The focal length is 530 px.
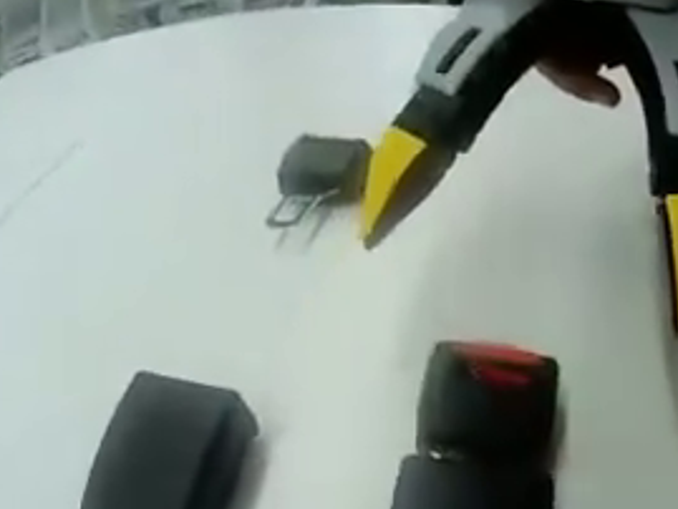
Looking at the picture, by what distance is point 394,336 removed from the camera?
239mm

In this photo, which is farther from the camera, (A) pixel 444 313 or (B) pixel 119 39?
(B) pixel 119 39

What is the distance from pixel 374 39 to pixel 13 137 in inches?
17.37

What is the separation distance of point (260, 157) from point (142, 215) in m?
0.095

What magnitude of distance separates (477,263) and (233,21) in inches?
26.64

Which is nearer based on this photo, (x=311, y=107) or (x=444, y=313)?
(x=444, y=313)

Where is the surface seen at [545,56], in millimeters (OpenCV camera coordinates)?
(91, -96, 226)

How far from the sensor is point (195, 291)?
28.0cm

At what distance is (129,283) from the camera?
0.959ft

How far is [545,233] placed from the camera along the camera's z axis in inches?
11.40

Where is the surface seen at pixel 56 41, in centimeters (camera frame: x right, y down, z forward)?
(-194.3, -152.6, 311.1)

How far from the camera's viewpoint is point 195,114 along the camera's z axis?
47.5 centimetres

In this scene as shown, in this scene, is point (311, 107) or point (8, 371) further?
point (311, 107)

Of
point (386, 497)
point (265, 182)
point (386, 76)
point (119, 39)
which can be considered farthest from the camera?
point (119, 39)

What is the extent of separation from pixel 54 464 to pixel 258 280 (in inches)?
5.44

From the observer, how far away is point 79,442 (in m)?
0.212

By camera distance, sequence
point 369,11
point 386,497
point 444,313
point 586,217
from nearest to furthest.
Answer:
point 386,497, point 444,313, point 586,217, point 369,11

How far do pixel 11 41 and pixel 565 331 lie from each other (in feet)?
12.966

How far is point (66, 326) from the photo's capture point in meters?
0.272

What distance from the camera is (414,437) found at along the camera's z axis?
19.7cm

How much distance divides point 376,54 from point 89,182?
0.324 metres

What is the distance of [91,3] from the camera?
120.88 inches

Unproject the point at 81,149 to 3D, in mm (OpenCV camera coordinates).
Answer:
(-244, -108, 463)
